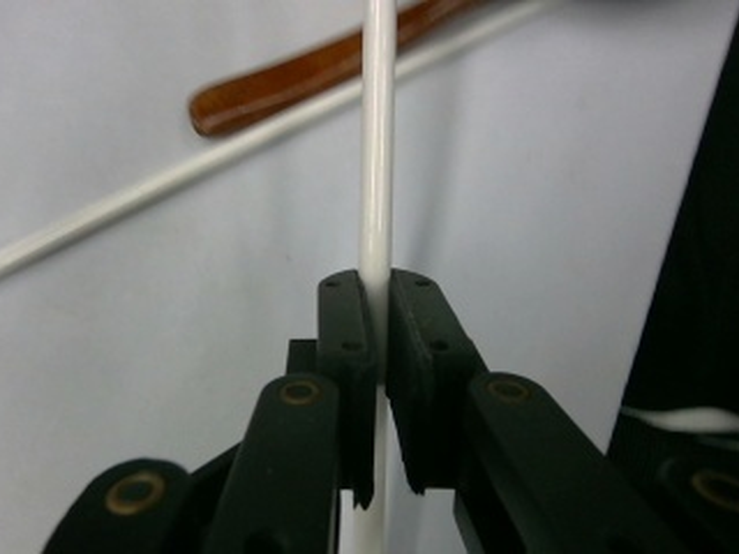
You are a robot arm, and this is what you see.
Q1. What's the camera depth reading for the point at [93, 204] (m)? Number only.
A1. 0.151

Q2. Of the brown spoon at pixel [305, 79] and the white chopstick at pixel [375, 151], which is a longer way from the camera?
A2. brown spoon

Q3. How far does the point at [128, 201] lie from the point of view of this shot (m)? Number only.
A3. 0.151

